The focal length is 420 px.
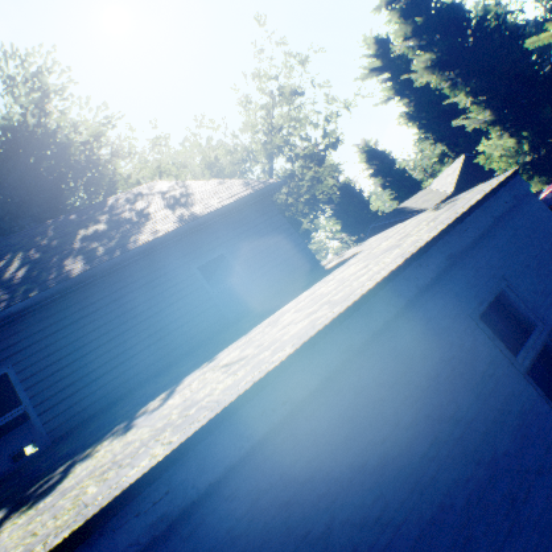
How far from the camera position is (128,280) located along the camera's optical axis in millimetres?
8850

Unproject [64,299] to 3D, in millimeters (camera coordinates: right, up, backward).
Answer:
(-4219, -431, -8139)

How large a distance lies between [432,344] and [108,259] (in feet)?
21.3

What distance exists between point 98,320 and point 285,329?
4.90 m

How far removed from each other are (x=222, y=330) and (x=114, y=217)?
574 centimetres

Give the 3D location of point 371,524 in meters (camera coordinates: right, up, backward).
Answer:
(0.71, -1.89, -3.68)

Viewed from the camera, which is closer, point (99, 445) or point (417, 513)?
point (417, 513)

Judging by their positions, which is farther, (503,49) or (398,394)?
(503,49)

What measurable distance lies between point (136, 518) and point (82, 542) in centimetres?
34

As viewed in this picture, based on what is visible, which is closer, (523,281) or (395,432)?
(395,432)

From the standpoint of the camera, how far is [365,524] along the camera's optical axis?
12.0ft

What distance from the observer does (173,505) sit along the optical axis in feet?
10.1

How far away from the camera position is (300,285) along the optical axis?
8.50 m

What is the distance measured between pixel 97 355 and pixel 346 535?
19.5 ft

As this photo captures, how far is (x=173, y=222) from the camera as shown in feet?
33.0

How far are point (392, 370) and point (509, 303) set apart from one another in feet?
8.20

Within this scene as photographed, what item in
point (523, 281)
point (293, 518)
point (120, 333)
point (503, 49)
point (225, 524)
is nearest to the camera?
point (225, 524)

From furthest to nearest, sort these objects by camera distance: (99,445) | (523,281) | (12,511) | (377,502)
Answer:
(523,281), (99,445), (12,511), (377,502)

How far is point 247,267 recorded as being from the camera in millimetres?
10225

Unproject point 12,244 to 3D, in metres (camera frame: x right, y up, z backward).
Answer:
(-7.90, 0.94, -11.92)

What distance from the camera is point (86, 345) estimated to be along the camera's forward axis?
7987mm

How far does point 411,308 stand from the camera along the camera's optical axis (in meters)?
4.85

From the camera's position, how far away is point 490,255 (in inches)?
229
